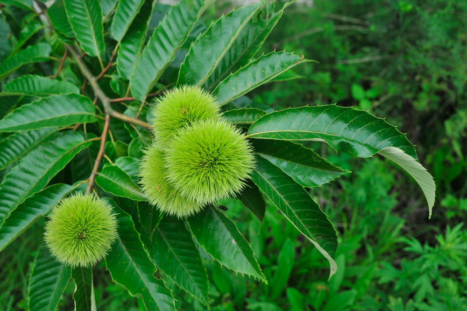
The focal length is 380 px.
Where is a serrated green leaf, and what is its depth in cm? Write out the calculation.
Pixel: (344, 135)
Edge pixels: (261, 117), (432, 179)
Apparent size = √((432 − 261)² + (179 − 117)²) = 182 px
Actual size ≈ 12.4 cm
Distance from the camera = focal length × actual size / apparent size = 380 × 12.4 / 182 = 25.9 cm
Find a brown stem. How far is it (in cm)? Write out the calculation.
Pixel: (99, 154)
Edge pixels: (88, 193), (109, 115)
Apparent size = √((109 − 88)² + (193 − 115)²) = 81 px
Actual size ≈ 6.7 cm
Distance from the camera = focal length × actual size / apparent size = 380 × 6.7 / 81 = 31.4 cm
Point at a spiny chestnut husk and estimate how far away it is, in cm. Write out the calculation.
Pixel: (208, 160)
Edge pixels: (166, 175), (251, 147)
Apparent size = √((251 − 166)² + (175 − 147)²) = 89 px
Actual size ≈ 6.1 cm
Distance from the camera = focal length × actual size / apparent size = 380 × 6.1 / 89 = 26.0 cm
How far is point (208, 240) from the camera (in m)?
0.296
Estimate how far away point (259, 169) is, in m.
0.285
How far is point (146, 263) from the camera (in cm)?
28.9
